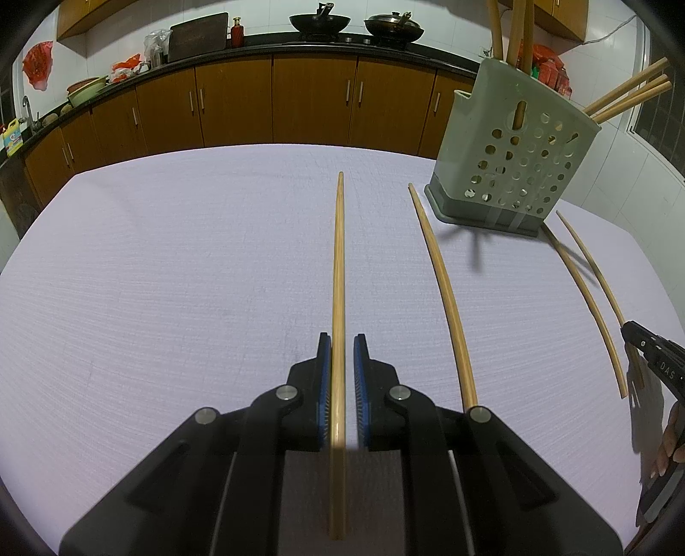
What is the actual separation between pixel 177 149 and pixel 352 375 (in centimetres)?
156.0

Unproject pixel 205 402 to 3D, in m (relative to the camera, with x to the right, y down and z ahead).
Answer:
(-0.067, 0.061, 0.108)

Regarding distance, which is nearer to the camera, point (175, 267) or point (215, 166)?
point (175, 267)

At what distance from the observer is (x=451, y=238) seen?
0.203 m

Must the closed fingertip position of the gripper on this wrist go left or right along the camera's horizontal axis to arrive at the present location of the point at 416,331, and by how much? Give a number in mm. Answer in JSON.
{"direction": "right", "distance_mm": 43}

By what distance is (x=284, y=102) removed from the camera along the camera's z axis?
1.031 meters

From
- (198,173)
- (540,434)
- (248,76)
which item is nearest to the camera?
(540,434)

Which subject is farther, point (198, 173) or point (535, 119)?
point (198, 173)

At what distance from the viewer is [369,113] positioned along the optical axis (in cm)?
110.9

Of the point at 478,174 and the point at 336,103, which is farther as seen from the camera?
the point at 336,103

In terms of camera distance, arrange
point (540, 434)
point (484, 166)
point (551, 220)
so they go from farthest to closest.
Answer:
point (551, 220) > point (484, 166) > point (540, 434)

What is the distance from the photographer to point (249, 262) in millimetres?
166

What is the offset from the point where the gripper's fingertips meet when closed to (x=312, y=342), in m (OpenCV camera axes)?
(-0.015, -0.001, 0.004)

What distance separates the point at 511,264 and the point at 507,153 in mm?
95

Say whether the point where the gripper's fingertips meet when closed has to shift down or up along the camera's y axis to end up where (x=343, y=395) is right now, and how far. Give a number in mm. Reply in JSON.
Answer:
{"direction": "down", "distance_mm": 21}

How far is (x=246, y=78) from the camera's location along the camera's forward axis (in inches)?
35.66

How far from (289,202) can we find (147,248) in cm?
12.4

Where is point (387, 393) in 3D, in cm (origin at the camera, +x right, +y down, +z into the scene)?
(1.5, 3.7, 7.8)

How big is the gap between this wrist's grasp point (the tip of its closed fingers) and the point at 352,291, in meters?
0.040

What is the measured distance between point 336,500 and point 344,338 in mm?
84

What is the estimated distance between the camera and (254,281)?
6.17 inches

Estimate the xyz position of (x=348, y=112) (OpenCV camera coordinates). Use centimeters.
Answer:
(3.3, -81.1, 110.0)

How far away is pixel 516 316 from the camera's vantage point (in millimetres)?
158

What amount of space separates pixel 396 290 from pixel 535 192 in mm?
171

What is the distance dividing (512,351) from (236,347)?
0.167 m

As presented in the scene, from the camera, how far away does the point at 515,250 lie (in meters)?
0.206

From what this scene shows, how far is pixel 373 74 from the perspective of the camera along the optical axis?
0.943 m
